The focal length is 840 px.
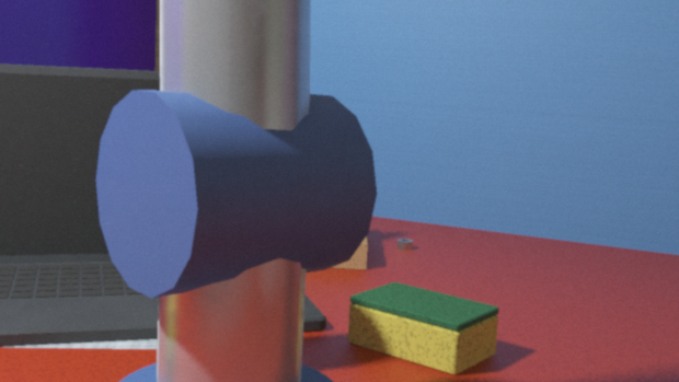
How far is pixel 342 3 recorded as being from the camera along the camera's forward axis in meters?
1.226

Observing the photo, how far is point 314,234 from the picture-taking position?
438 mm

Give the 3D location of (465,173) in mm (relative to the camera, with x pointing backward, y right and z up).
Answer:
(-1184, 179, 25)

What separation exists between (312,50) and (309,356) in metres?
0.697

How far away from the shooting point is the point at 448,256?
100.7cm

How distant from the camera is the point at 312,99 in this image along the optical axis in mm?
466

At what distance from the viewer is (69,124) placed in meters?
0.840

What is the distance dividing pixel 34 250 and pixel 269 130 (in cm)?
49.6

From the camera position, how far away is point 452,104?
1.179m

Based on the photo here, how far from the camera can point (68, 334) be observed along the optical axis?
0.642m

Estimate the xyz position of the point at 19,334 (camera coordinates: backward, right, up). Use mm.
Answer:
(-631, -240, -107)

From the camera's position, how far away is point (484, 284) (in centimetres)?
88.7

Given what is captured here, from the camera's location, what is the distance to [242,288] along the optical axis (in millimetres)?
428

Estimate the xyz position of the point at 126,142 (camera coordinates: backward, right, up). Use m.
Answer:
(-0.432, -0.110, 0.025)
